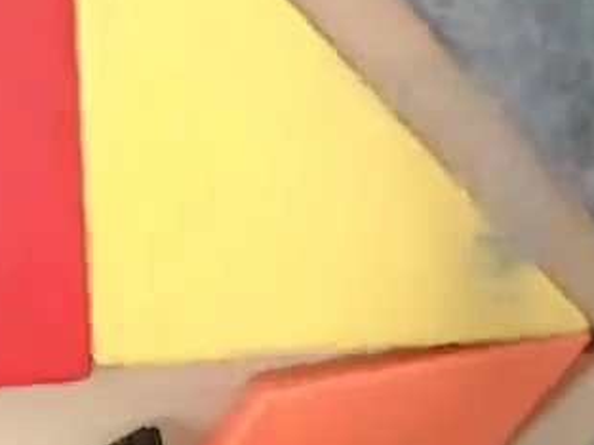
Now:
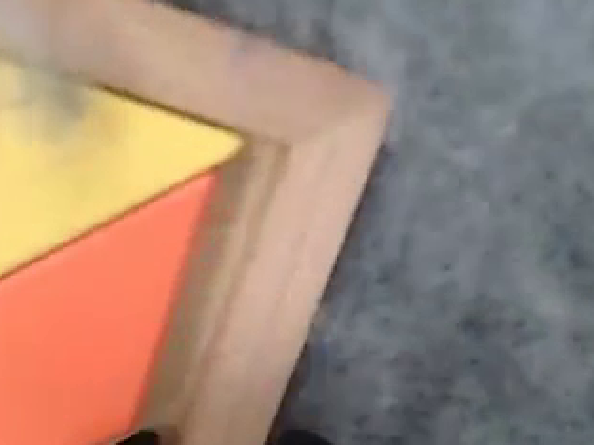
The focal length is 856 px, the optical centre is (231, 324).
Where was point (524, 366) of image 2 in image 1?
out of view
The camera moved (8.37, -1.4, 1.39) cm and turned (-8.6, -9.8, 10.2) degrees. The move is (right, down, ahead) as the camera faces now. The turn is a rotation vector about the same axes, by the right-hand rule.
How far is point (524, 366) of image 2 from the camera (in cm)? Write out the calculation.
Same point in image 1: out of view, so can't triangulate
Estimated depth ≈ 11.8 cm
